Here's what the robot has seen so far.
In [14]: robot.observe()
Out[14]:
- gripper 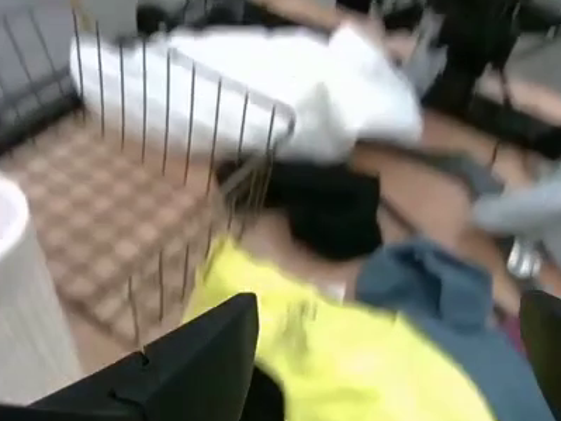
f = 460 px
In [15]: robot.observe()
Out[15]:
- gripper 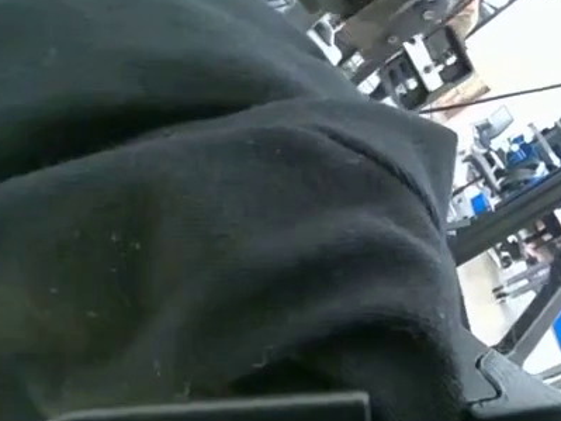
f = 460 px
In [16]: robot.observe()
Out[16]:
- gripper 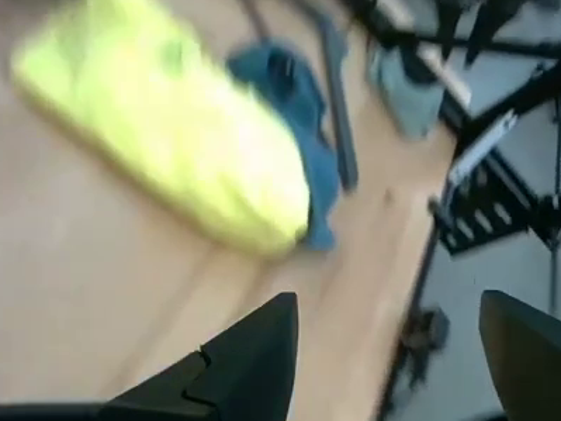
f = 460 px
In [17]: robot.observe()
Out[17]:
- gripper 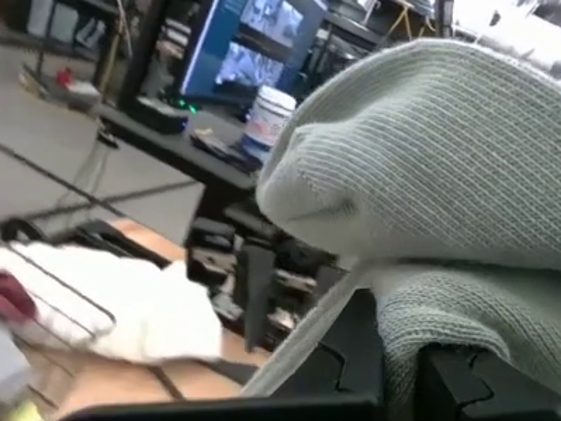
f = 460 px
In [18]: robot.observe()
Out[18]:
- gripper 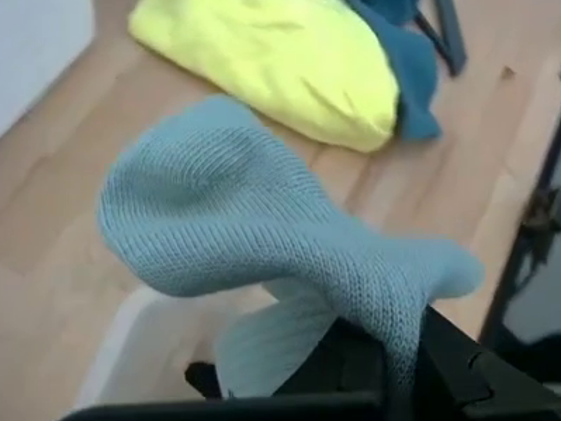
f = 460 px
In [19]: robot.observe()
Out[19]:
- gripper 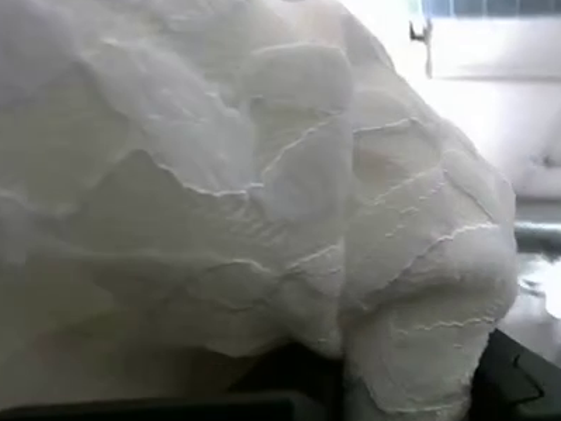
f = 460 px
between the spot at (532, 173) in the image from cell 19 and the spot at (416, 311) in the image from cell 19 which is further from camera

spot at (532, 173) in the image from cell 19

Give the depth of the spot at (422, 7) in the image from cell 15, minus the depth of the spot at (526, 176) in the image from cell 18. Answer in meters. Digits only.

-0.235

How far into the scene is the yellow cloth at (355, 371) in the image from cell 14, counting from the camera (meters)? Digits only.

0.298

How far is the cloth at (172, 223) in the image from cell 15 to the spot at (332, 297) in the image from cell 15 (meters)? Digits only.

0.027

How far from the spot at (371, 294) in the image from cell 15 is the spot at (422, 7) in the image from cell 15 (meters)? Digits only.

0.248

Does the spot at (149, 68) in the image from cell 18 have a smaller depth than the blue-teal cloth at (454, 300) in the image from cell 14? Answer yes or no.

no

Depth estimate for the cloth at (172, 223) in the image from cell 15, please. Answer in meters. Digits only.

0.073

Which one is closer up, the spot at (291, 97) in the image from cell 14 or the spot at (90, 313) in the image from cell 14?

spot at (90, 313) in the image from cell 14

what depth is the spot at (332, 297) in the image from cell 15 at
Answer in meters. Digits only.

0.065

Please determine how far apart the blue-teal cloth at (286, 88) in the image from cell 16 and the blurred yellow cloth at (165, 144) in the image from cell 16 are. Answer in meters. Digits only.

0.177

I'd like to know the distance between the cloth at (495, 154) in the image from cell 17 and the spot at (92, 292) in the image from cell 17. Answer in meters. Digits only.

0.645

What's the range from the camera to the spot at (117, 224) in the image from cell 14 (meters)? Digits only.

0.453

